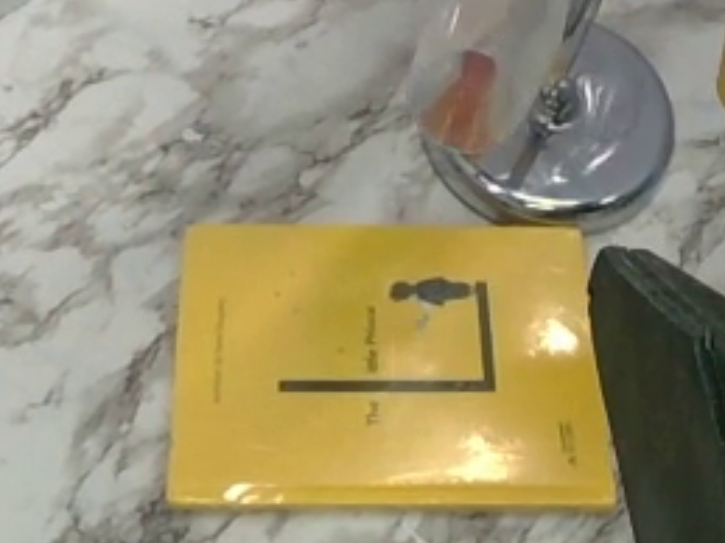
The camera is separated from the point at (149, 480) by 0.551 m.
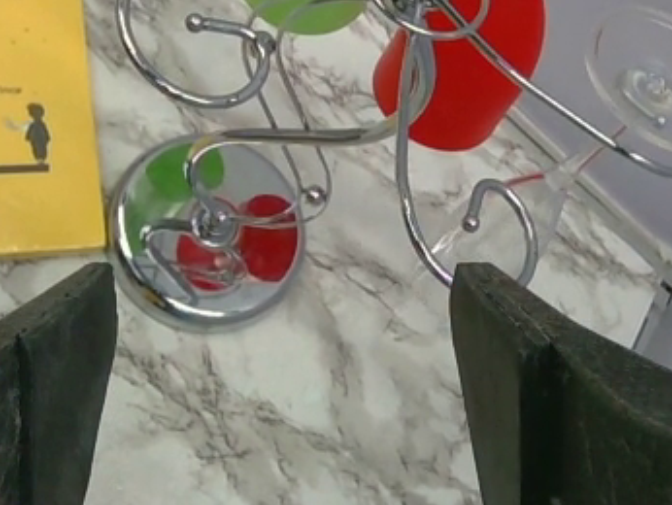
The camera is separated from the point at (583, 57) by 0.658 m.
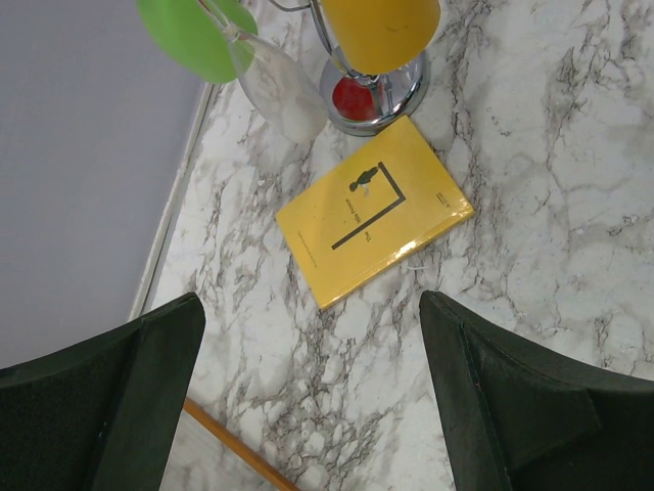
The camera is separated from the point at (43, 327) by 0.558 m.
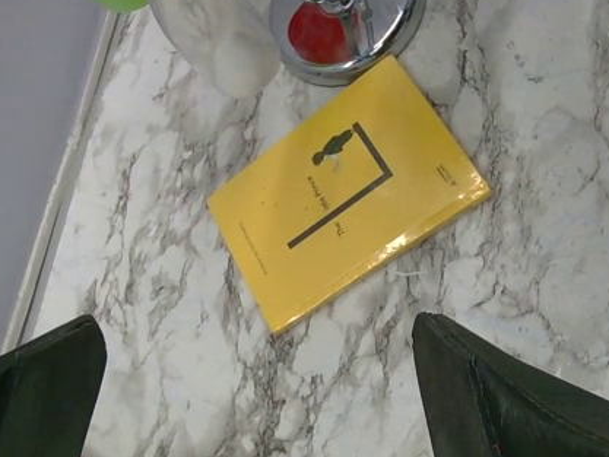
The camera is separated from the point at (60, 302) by 0.629 m.
